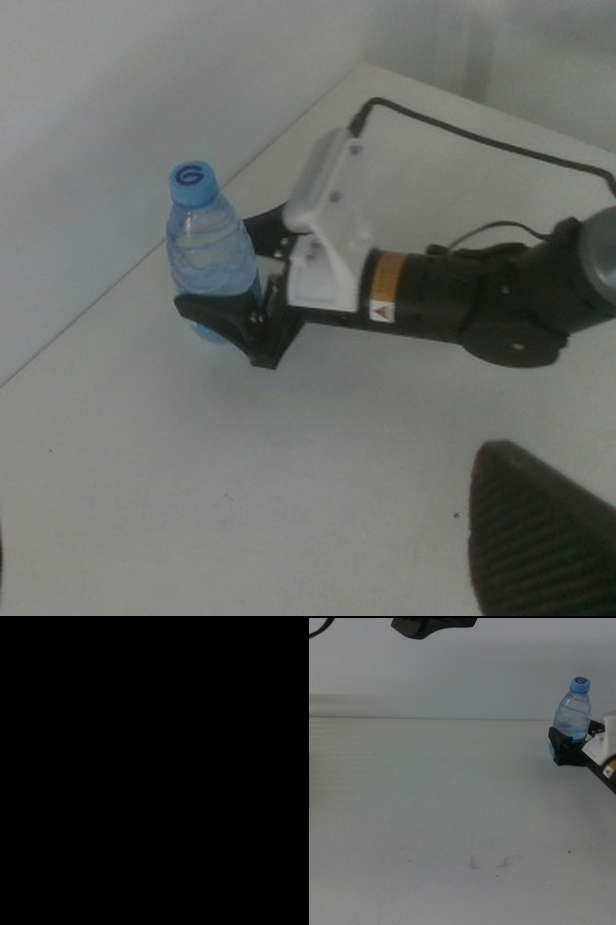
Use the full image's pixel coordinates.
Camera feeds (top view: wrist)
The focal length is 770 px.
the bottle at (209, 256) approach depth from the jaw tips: 42.3 centimetres
